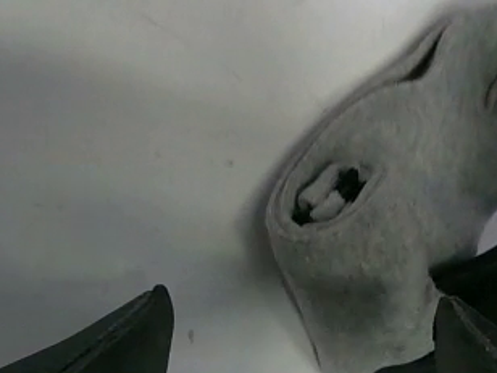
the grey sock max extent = 13.6 cm
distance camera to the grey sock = 19.0 cm
